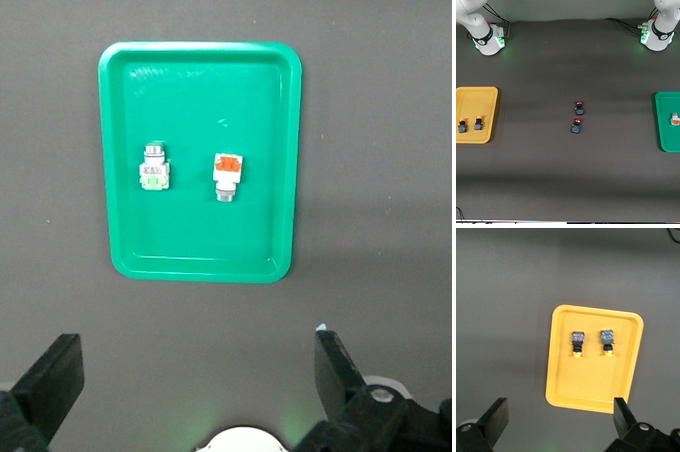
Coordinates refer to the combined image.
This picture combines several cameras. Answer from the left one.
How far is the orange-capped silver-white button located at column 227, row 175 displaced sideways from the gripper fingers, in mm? Right: 12 millimetres
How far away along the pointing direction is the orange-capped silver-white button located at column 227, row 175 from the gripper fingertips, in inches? 16.0 inches
